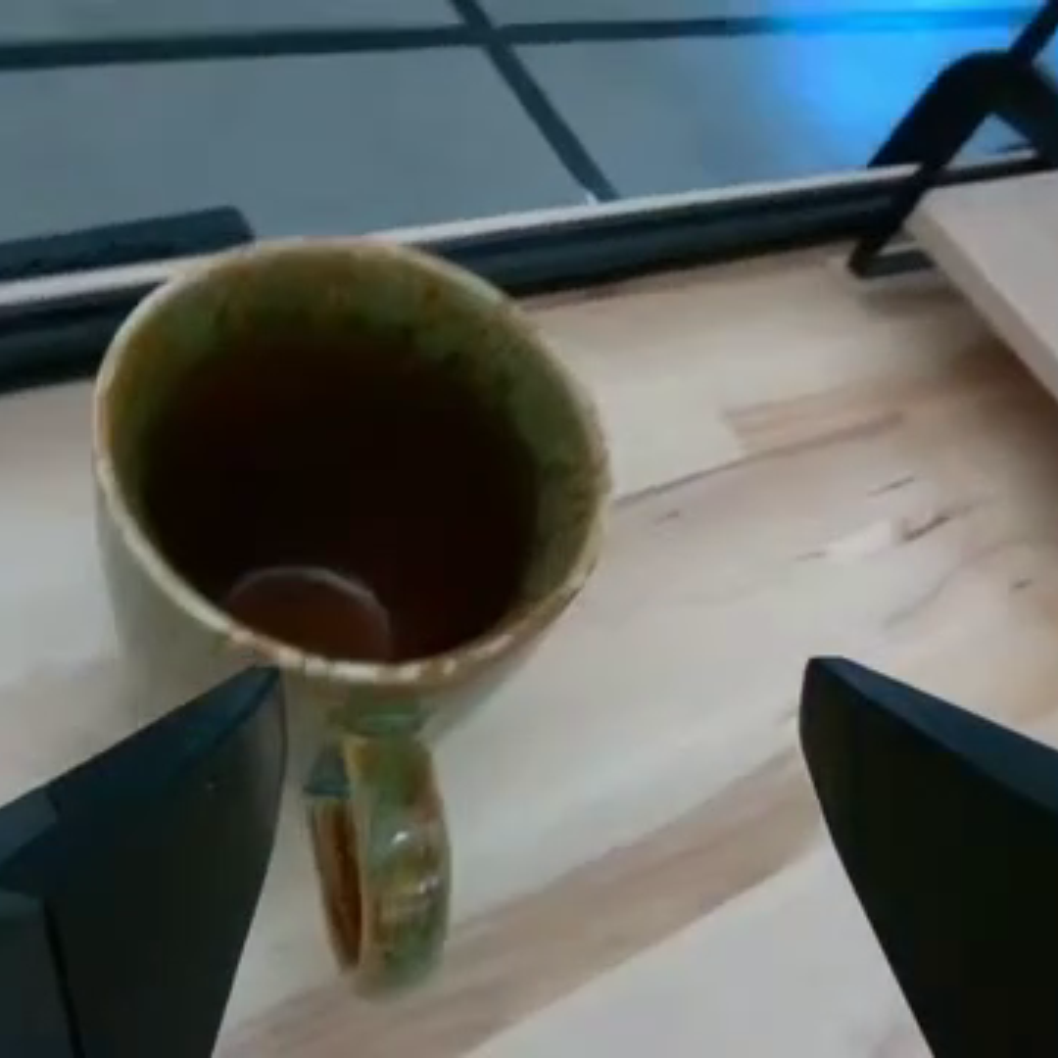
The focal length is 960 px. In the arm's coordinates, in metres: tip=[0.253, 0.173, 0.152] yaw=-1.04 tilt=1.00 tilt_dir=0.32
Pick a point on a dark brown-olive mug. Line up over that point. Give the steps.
Dark brown-olive mug: pixel (351, 504)
Going straight down, the gripper lands at: (407, 853)
Error right in the picture ≈ -0.004 m
Error up in the picture ≈ 0.109 m
Picture right, in the arm's axes = (cos(yaw), sin(yaw)) = (cos(-1.04), sin(-1.04)) = (0.506, -0.862)
Picture up, in the arm's axes = (-sin(yaw), cos(yaw)) = (0.862, 0.506)
Move = error right × picture right + error up × picture up = -0.004 × (0.506, -0.862) + 0.109 × (0.862, 0.506) = (0.092, 0.059) m
New position = tip + move = (0.253, 0.173) + (0.092, 0.059) = (0.345, 0.232) m
Distance to move = √(0.092² + 0.059²) = 0.109 m
Already lined up (within 0.02 m)? 0.109 ≥ 0.02, so no
